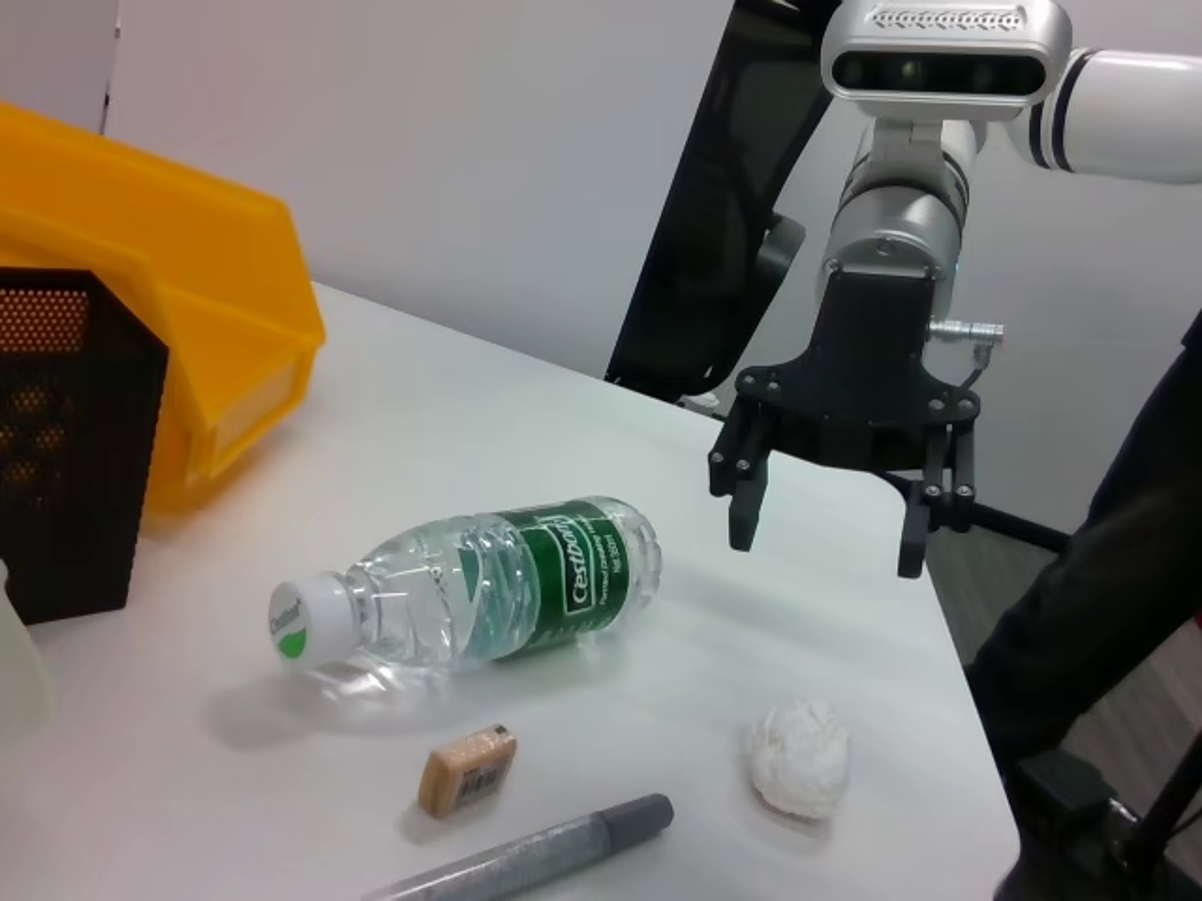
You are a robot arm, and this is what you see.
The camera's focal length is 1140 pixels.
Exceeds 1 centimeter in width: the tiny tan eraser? Yep.
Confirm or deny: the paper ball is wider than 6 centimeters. Nope.
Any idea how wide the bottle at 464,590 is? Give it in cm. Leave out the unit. 5.8
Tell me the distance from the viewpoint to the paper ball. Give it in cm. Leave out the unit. 43.8
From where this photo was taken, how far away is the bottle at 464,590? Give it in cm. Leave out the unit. 43.7
